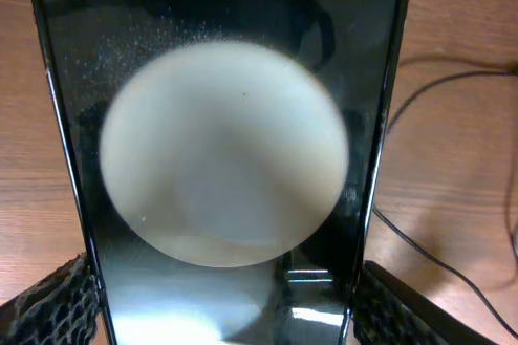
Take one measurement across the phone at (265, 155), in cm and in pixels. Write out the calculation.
Physical span: about 7.5 cm
Edge pixels: (66, 155), (380, 155)
Span in the image = 380 - 66 = 314 px
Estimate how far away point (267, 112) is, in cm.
7.7
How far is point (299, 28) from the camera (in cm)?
7.1
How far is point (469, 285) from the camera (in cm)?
40.4
